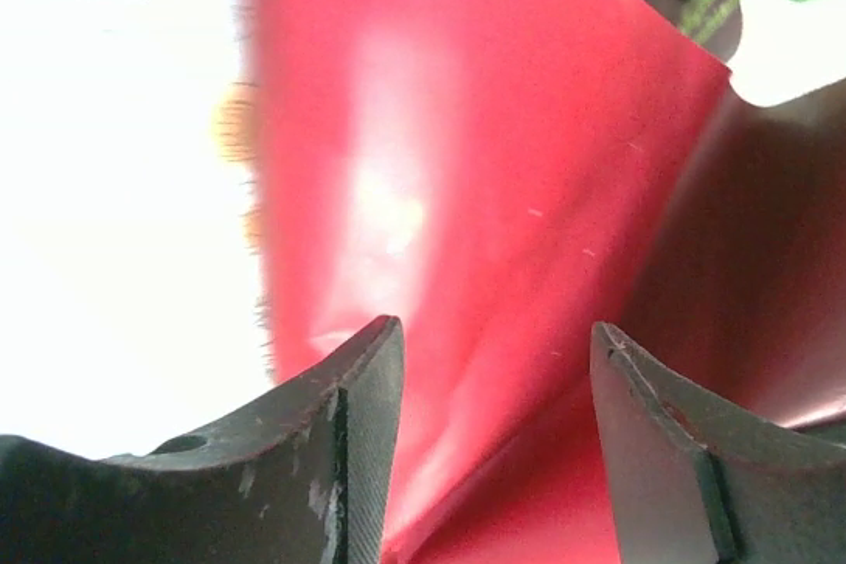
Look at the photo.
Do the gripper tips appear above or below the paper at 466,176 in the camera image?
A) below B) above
A)

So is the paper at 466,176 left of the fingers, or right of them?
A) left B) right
A)

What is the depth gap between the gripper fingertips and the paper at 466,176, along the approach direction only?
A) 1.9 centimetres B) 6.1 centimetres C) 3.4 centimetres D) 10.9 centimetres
D)

